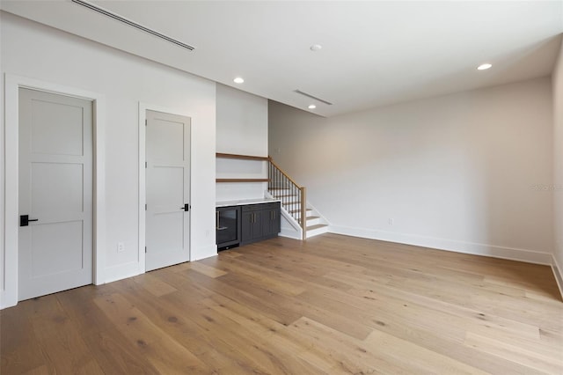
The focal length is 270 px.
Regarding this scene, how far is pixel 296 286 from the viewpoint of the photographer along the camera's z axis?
3355 millimetres

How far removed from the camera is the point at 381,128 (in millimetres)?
5965

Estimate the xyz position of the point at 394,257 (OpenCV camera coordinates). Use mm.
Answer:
(1974, 1221, 4645)

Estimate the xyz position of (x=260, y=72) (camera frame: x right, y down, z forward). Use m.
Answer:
(-0.31, -1.71, 3.97)

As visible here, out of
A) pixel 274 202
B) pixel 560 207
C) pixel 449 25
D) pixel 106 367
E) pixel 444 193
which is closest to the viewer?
pixel 106 367

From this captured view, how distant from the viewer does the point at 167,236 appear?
4.08 metres

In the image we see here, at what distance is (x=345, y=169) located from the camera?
6566 mm

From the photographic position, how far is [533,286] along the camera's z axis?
11.1 feet

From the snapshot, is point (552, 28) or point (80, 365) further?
point (552, 28)

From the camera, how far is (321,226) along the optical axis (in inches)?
262

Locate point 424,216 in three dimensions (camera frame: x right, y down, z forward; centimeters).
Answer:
(290, 60, 539)

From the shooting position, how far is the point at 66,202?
10.4 ft

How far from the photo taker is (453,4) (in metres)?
2.43

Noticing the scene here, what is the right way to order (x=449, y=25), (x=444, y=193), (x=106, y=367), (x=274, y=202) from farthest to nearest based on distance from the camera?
(x=274, y=202), (x=444, y=193), (x=449, y=25), (x=106, y=367)

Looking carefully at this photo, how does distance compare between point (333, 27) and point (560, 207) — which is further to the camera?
point (560, 207)

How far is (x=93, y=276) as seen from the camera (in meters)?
3.37

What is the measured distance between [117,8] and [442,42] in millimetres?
3461

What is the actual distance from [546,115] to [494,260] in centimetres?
244

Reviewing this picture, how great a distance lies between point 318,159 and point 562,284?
16.3 ft

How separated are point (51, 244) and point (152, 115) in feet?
6.68

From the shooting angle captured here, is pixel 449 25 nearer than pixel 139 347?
No

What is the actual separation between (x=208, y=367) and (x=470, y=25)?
394cm

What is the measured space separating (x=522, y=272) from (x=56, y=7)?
6.52 meters
